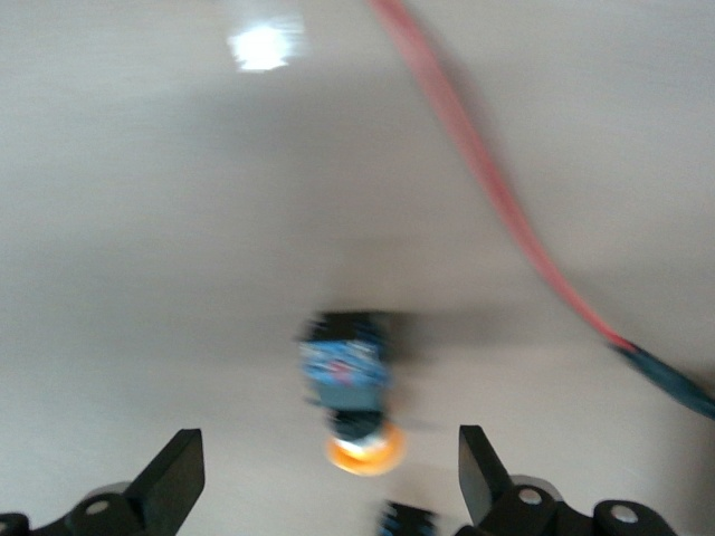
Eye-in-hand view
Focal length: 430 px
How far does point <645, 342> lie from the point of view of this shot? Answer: 189 millimetres
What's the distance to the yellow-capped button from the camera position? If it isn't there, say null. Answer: 204 millimetres
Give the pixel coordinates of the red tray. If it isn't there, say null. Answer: null
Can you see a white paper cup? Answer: no
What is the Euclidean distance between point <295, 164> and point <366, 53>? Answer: 55 millimetres
